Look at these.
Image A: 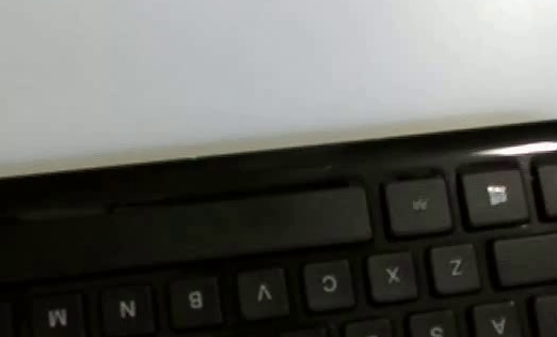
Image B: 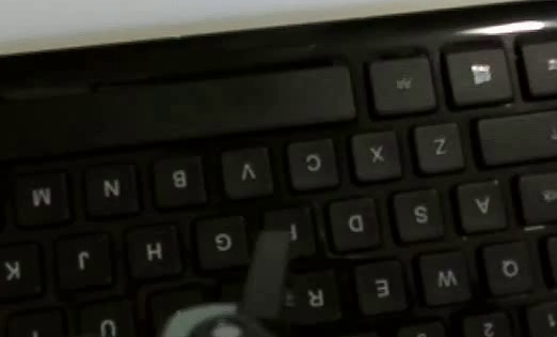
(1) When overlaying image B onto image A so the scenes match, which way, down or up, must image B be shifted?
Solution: down
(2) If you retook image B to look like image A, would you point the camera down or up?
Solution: up
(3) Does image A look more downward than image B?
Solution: no
